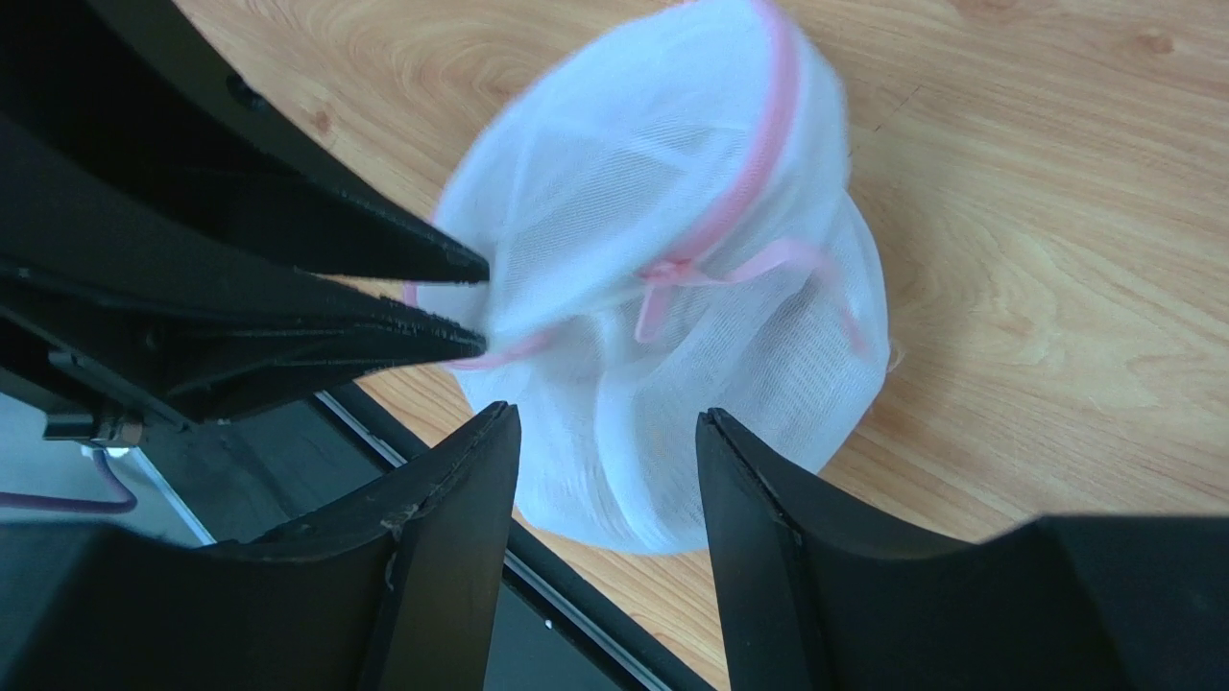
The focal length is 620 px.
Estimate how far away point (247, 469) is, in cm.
37.3
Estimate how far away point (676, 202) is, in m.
0.160
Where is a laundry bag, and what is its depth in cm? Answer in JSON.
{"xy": [646, 200], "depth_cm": 16.7}
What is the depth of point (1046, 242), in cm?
19.2
